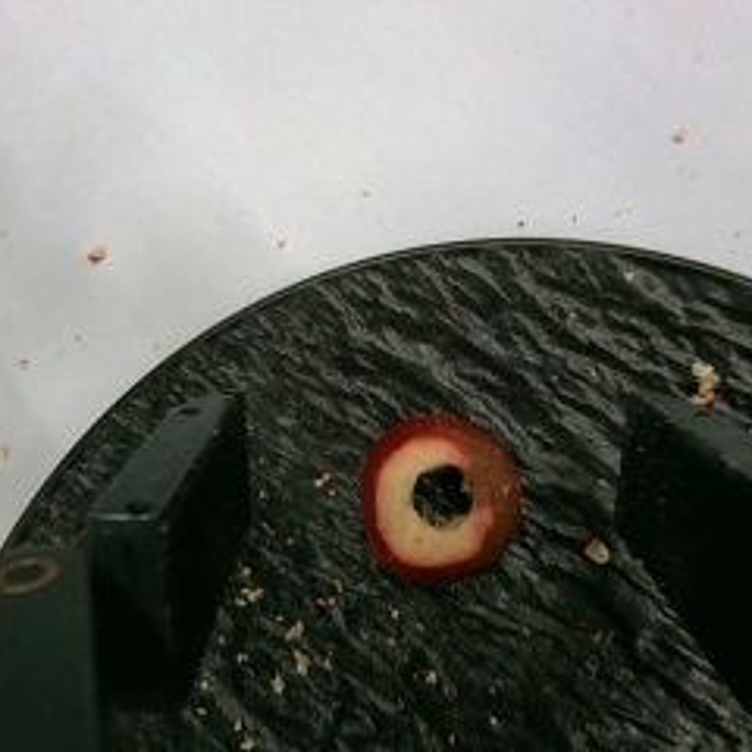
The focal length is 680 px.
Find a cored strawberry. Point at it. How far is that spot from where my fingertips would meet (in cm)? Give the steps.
Where the fingertips would meet: pixel (428, 414), depth ≈ 11.2 cm
Cored strawberry: pixel (427, 553), depth ≈ 11.4 cm
Ahead = object depth - fingertip depth = 11.4 - 11.2 = 0.2 cm
Right of the fingertips ≈ 0.0 cm
Down from the fingertips ≈ 2.3 cm
Total distance = sqrt(ahead^2 + right^2 + down^2) = sqrt(0.2^2 + 0.0^2 + 2.3^2) = 2.3 cm
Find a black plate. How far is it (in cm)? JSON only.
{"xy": [502, 333], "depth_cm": 13.2}
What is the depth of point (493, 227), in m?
0.159
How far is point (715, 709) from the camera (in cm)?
11.7
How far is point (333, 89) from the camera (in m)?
0.176
